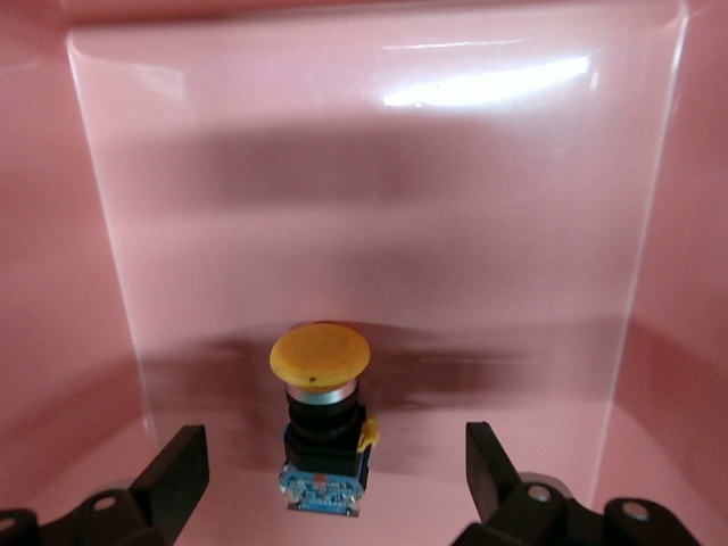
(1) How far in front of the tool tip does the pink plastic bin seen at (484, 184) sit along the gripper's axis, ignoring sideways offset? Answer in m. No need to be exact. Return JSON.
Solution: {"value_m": 0.01}
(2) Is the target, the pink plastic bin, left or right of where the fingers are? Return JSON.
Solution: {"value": "right"}
